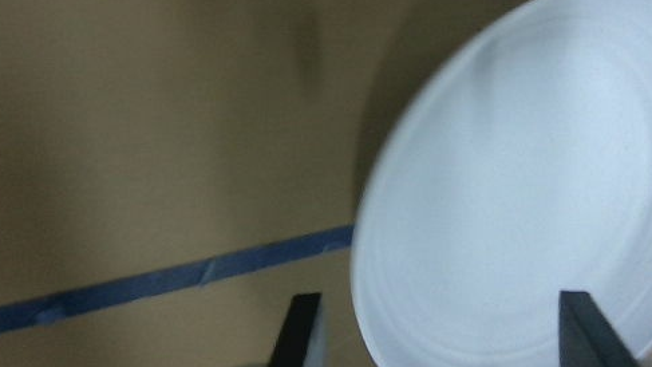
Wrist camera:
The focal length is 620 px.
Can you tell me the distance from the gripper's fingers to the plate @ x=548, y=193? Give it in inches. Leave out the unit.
5.3
